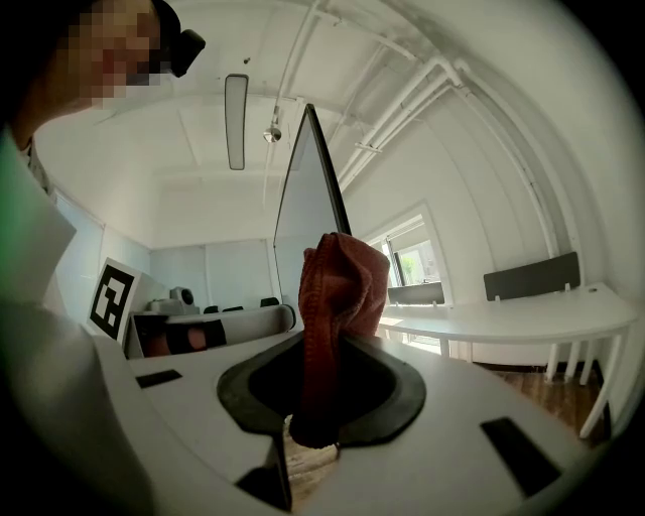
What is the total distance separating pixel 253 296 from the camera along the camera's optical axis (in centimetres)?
264.9

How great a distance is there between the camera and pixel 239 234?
2.782m

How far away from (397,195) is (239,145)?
2031 mm

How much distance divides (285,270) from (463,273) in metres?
1.633

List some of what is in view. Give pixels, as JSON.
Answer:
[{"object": "bunched dark red cloth", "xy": [338, 286]}]

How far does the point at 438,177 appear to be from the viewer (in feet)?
4.183

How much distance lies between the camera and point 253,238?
9.430ft

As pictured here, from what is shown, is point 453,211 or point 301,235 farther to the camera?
point 453,211

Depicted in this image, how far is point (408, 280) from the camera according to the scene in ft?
6.701

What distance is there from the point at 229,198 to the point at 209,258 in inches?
52.31

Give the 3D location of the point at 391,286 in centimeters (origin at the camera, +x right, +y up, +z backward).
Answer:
(106.8, -48.9, -226.0)

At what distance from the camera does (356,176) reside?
2.474 metres

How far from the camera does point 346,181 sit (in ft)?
7.778

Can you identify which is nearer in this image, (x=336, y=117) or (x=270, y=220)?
(x=336, y=117)

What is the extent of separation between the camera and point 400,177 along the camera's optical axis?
1710 millimetres

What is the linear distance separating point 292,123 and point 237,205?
75.31 inches

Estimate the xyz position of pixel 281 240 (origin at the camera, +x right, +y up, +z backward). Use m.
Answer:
(-0.257, 0.094, -0.906)

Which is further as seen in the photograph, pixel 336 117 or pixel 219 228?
pixel 219 228
